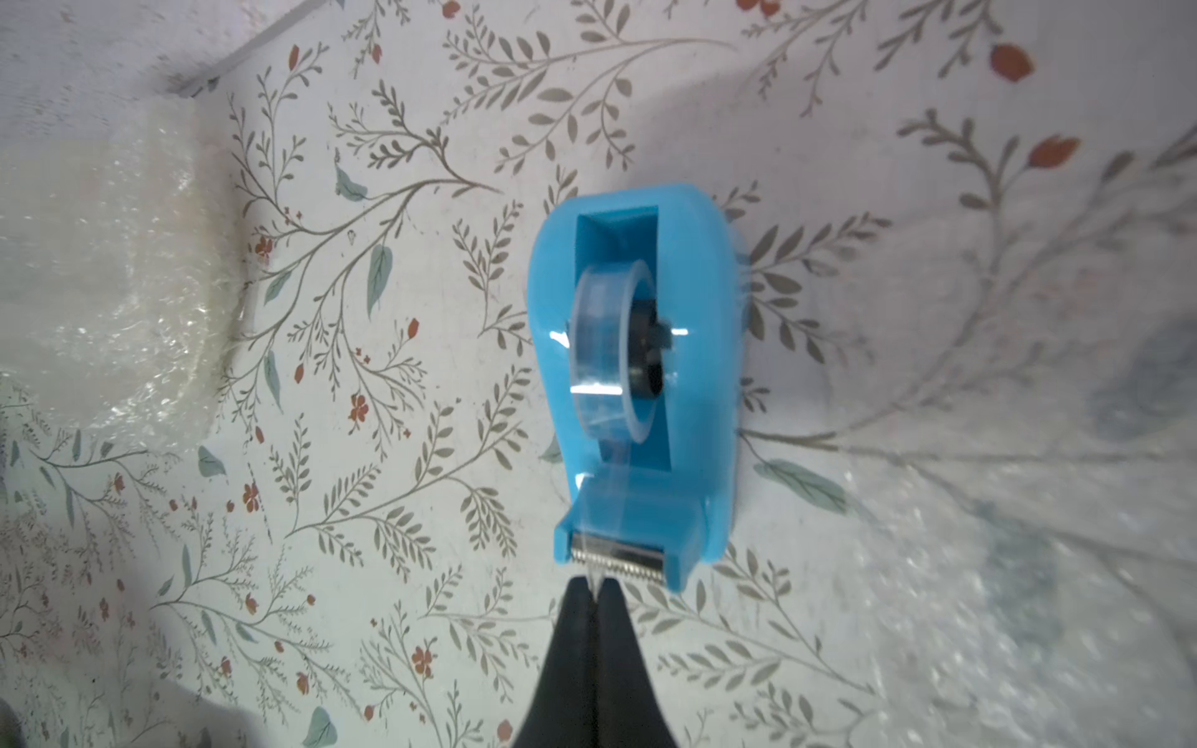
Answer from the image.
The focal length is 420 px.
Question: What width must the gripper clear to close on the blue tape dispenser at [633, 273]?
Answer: approx. 2.1 inches

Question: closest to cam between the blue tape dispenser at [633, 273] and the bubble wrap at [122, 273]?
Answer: the blue tape dispenser

